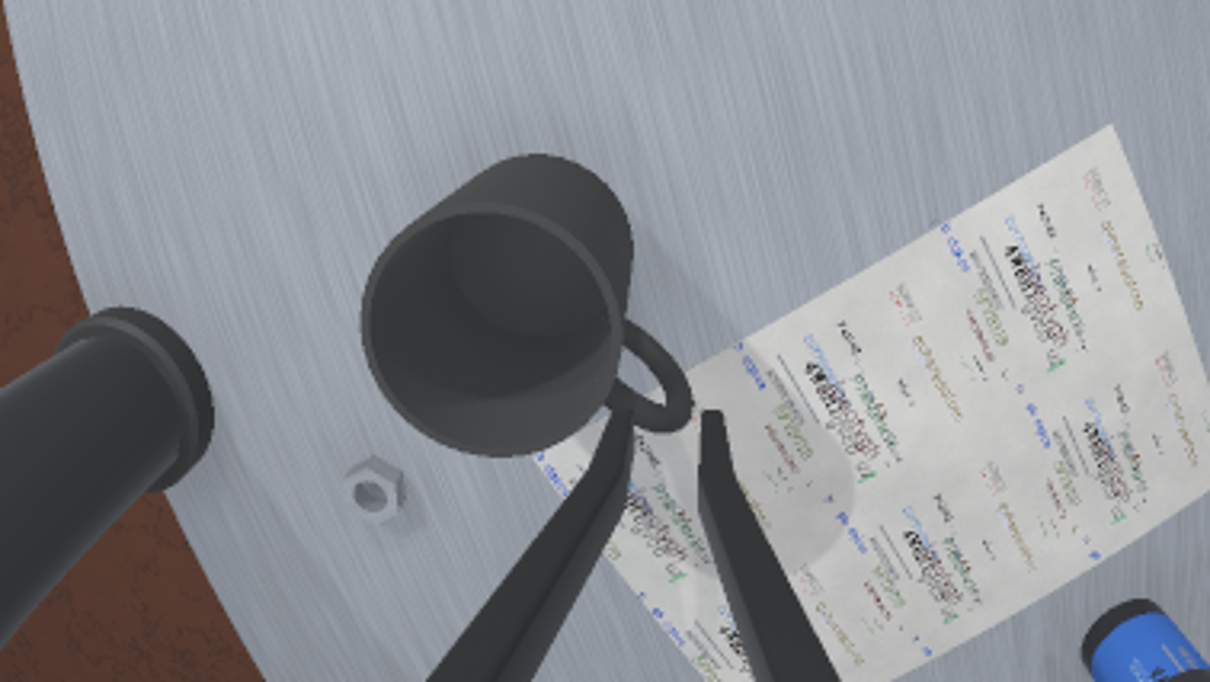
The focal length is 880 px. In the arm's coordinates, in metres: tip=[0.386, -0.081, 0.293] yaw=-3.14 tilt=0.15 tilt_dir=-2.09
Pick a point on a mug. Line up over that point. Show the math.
Mug: pixel (513, 315)
Where the gripper would land: (663, 218)
Offset right in the picture ≈ -0.063 m
Offset up in the picture ≈ -0.040 m
Picture right, in the arm's axes = (cos(yaw), sin(yaw)) = (cos(-3.14), sin(-3.14)) = (-1.000, -0.002)
Picture up, in the arm's axes = (-sin(yaw), cos(yaw)) = (0.002, -1.000)
Move = offset right · picture right + offset up · picture up = -0.063 · (-1.000, -0.002) + (-0.040) · (0.002, -1.000) = (0.063, 0.040) m
Goal = tip + move = (0.386, -0.081) + (0.063, 0.040) = (0.449, -0.041) m
Distance to move = √(0.063² + 0.040²) = 0.075 m
Lined up before the move (within 0.02 m)? 0.075 ≥ 0.02, so no
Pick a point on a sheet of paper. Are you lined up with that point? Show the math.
Sheet of paper: pixel (936, 433)
Where the gripper would land: (663, 218)
Offset right in the picture ≈ 0.123 m
Offset up in the picture ≈ -0.099 m
Picture right, in the arm's axes = (cos(yaw), sin(yaw)) = (cos(-3.14), sin(-3.14)) = (-1.000, -0.002)
Picture up, in the arm's axes = (-sin(yaw), cos(yaw)) = (0.002, -1.000)
Move = offset right · picture right + offset up · picture up = 0.123 · (-1.000, -0.002) + (-0.099) · (0.002, -1.000) = (-0.123, 0.099) m
Goal = tip + move = (0.386, -0.081) + (-0.123, 0.099) = (0.263, 0.018) m
Distance to move = √((-0.123)² + 0.099²) = 0.158 m
Lined up (within 0.02 m)? 0.158 ≥ 0.02, so no
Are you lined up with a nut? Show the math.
Nut: pixel (363, 497)
Where the gripper would land: (663, 218)
Offset right in the picture ≈ -0.140 m
Offset up in the picture ≈ -0.128 m
Picture right, in the arm's axes = (cos(yaw), sin(yaw)) = (cos(-3.14), sin(-3.14)) = (-1.000, -0.002)
Picture up, in the arm's axes = (-sin(yaw), cos(yaw)) = (0.002, -1.000)
Move = offset right · picture right + offset up · picture up = -0.140 · (-1.000, -0.002) + (-0.128) · (0.002, -1.000) = (0.140, 0.128) m
Goal = tip + move = (0.386, -0.081) + (0.140, 0.128) = (0.526, 0.047) m
Distance to move = √(0.140² + 0.128²) = 0.190 m
Lined up (within 0.02 m)? 0.190 ≥ 0.02, so no
